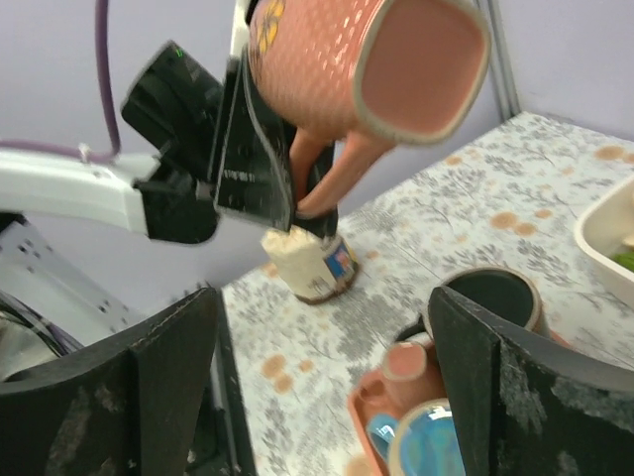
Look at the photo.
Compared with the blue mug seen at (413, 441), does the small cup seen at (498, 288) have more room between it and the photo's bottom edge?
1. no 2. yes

2

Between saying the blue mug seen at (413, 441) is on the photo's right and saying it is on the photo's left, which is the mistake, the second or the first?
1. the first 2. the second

2

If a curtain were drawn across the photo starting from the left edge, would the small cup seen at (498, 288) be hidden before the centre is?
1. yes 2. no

2

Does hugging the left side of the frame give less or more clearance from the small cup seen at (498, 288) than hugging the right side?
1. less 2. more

2

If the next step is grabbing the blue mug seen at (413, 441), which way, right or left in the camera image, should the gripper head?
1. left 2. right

2

